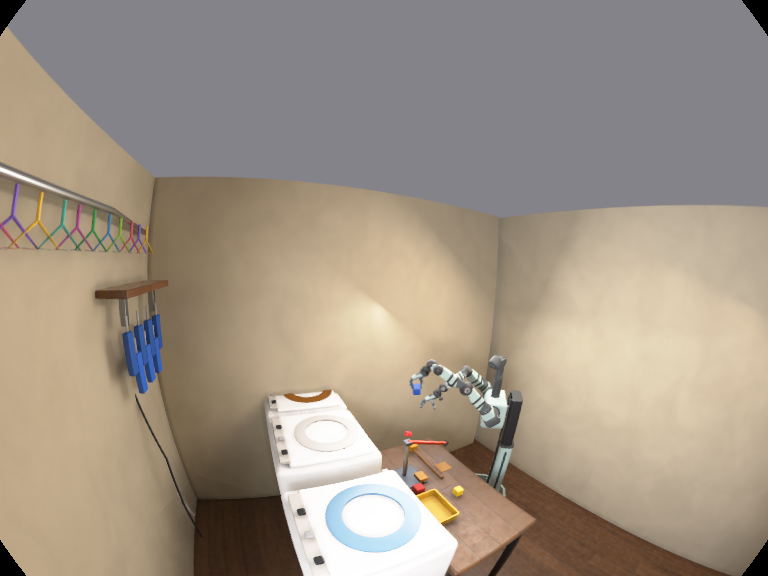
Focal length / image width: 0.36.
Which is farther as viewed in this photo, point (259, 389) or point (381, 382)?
point (381, 382)

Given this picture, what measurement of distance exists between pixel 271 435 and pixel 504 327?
2.42 m

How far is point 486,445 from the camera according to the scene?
2833 millimetres

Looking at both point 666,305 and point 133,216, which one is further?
point 666,305

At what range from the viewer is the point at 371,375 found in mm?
2231

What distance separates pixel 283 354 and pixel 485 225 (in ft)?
7.30

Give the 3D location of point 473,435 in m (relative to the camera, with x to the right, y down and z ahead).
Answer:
(1.093, 1.801, 2.930)

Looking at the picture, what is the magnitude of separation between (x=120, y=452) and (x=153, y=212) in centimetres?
149.8

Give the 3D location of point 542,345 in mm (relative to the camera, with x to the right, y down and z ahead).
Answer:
(1508, 547, 2299)

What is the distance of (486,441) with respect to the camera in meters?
2.84

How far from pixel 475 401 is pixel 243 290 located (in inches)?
66.86

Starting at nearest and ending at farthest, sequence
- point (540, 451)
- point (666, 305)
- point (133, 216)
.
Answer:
point (133, 216), point (666, 305), point (540, 451)

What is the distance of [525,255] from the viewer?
8.204 ft

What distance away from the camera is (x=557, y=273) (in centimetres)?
216.8

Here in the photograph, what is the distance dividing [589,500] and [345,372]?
8.625 feet

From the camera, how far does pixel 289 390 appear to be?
6.347ft

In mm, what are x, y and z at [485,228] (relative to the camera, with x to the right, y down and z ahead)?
(1033, -605, 2645)

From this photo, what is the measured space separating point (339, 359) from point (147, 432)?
1.53 m

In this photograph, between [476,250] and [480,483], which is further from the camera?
[476,250]

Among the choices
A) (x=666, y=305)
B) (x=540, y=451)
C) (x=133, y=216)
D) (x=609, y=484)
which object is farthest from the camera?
(x=540, y=451)

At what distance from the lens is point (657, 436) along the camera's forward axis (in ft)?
3.71

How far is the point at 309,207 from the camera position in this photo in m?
1.88

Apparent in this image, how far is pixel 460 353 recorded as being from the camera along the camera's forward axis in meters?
2.65
